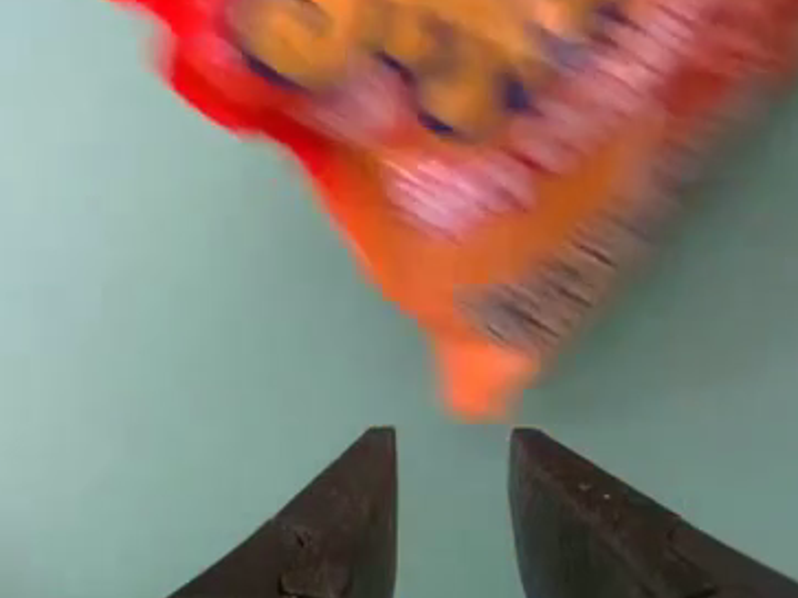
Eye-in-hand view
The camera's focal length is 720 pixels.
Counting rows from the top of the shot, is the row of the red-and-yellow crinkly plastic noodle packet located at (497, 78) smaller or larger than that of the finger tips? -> The row number is smaller for the red-and-yellow crinkly plastic noodle packet located at (497, 78).
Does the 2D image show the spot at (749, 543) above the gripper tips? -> No.
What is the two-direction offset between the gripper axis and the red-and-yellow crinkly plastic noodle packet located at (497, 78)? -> In the gripper's own frame, pointing the fingers straight at the red-and-yellow crinkly plastic noodle packet located at (497, 78) calls for a shift of 0.3 inches right and 2.2 inches up.
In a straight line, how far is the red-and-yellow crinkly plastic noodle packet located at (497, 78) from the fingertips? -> About 2.4 inches from the red-and-yellow crinkly plastic noodle packet located at (497, 78).
